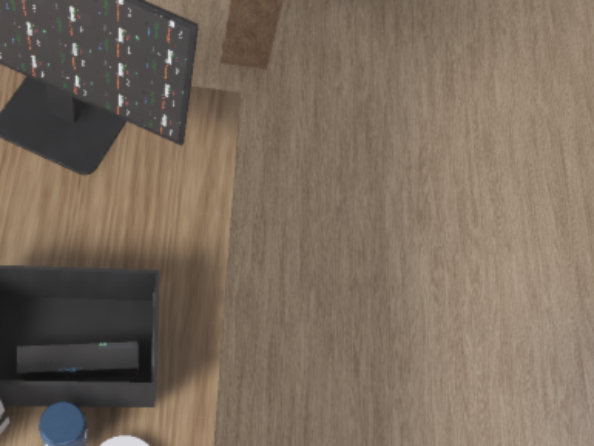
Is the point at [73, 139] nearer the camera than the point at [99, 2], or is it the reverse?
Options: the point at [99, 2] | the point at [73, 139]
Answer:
the point at [99, 2]
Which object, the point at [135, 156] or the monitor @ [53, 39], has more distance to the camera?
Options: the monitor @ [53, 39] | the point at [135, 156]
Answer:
the point at [135, 156]
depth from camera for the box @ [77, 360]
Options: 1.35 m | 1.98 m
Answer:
1.35 m
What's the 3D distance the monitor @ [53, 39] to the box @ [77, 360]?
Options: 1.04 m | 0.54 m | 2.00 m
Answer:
0.54 m
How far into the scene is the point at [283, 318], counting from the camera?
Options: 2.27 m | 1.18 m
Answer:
2.27 m
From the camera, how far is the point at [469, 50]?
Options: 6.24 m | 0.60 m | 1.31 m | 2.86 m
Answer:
2.86 m
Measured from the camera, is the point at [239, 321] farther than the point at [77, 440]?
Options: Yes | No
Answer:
Yes
